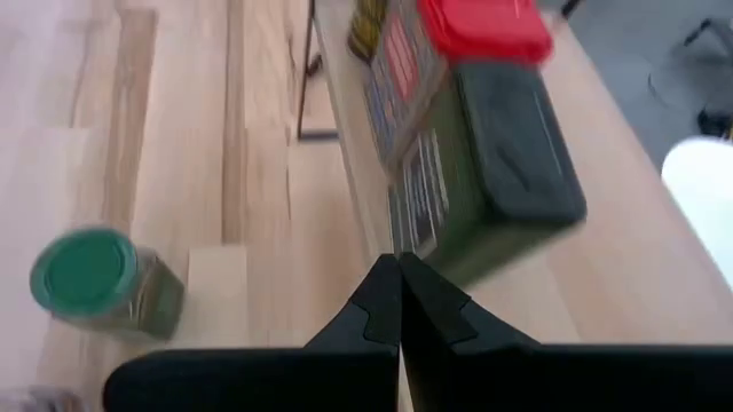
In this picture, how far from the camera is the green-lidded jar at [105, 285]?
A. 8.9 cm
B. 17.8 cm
B.
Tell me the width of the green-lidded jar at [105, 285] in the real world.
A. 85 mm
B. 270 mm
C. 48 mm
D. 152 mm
C.
